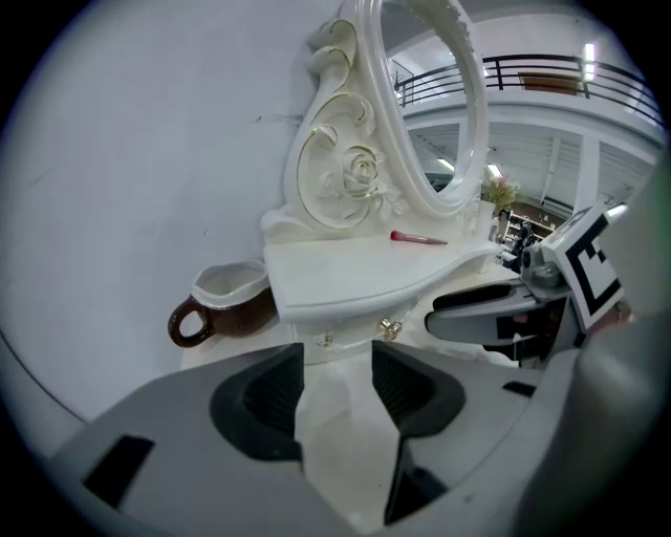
Could you estimate how far the surface at (383, 317) is from the camera? 5.9 in
The surface at (434, 198) and the surface at (306, 163): which of them is farther from the lens? The surface at (434, 198)
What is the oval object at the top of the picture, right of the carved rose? It is a mirror in a glossy white frame.
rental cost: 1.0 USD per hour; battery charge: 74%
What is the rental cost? 1.0 USD per hour
what is distance of the drawer at (356, 329) to the camera 5.5 in
The surface at (294, 356) closer than 2 in to the lens? No
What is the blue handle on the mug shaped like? The mug's handle is brown, not blue, and it is shaped like a loop.
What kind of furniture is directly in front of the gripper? A white ornate vanity table
